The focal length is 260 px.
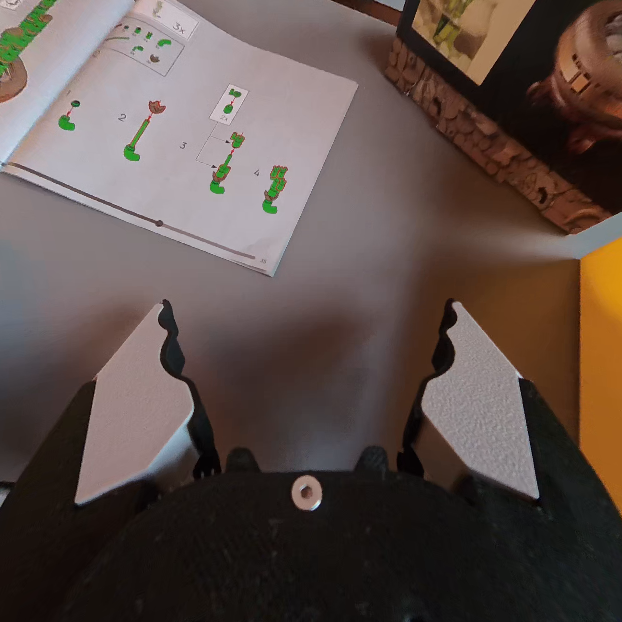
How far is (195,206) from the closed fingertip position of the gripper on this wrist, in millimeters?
98

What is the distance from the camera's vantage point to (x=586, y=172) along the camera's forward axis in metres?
0.155

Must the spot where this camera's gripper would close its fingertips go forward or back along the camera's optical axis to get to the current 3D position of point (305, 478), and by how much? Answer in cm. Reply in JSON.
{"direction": "back", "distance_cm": 10.1}

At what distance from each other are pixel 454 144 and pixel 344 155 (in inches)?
3.40

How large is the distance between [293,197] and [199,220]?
0.066 m

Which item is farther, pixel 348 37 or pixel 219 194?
pixel 348 37

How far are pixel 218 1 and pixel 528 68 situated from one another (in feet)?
0.806

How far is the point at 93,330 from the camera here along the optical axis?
0.503 feet

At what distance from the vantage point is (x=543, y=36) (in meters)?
0.134

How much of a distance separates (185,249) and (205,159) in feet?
0.229

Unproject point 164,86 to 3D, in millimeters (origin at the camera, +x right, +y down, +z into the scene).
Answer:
(-108, -165, 192)

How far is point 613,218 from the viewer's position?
0.630ft

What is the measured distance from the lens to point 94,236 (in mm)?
166

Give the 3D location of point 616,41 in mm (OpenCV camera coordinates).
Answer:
(140, -123, 119)

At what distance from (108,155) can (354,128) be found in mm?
176

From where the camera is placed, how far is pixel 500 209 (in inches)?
7.44

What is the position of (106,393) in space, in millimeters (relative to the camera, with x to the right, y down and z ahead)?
(-59, 24, 75)

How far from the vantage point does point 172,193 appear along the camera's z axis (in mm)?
176

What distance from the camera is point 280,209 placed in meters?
0.179

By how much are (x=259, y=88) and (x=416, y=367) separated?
234mm

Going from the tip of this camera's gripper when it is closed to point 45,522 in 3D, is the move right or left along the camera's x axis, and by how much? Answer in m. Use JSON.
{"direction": "left", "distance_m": 0.049}

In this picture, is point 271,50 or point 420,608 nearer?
point 420,608

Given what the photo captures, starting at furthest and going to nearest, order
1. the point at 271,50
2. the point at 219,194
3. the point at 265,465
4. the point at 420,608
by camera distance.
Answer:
the point at 271,50
the point at 219,194
the point at 265,465
the point at 420,608

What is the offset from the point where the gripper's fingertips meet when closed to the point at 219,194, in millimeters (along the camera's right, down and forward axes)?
(-61, -66, 25)

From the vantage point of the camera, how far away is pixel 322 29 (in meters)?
0.219

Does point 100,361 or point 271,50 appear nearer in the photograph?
point 100,361

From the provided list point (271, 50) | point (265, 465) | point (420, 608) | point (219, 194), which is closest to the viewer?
point (420, 608)
